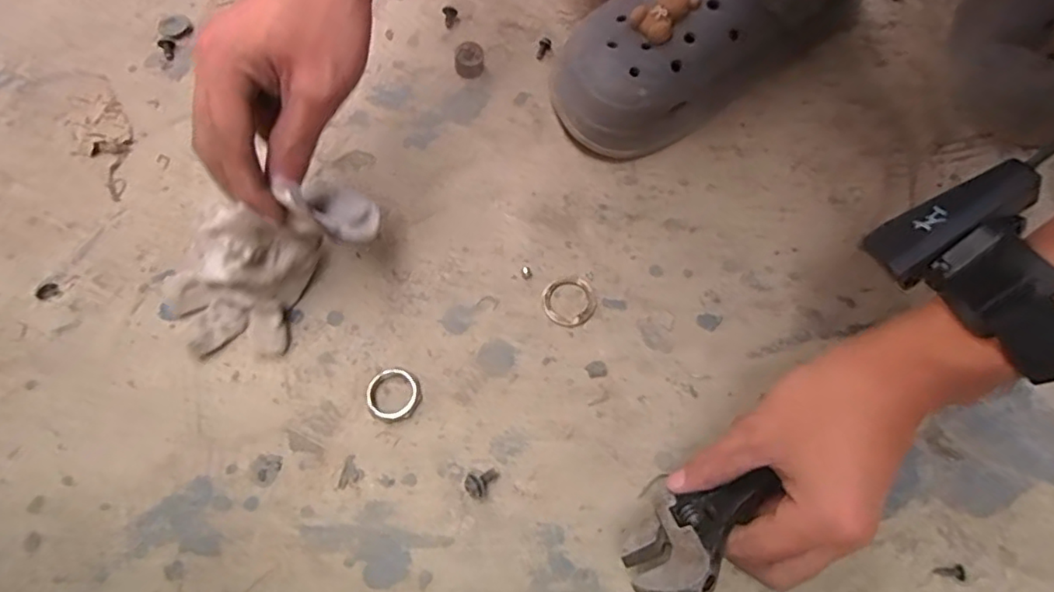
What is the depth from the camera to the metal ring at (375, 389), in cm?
35.6
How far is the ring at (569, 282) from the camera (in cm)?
38.1
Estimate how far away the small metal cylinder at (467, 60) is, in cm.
45.4
